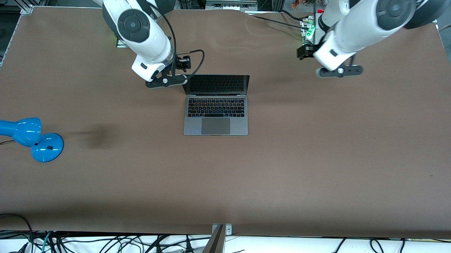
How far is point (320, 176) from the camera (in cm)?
102.9
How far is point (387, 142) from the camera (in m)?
1.082
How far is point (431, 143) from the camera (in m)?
1.084
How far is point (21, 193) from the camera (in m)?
1.008
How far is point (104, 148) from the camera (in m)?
1.068
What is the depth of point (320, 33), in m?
1.185
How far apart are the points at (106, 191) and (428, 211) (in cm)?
139.3
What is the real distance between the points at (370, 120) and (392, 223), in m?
0.465
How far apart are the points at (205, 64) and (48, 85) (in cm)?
81.6
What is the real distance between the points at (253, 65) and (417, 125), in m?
0.849
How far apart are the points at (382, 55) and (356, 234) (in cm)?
93.2
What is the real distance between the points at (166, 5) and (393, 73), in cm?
120.3
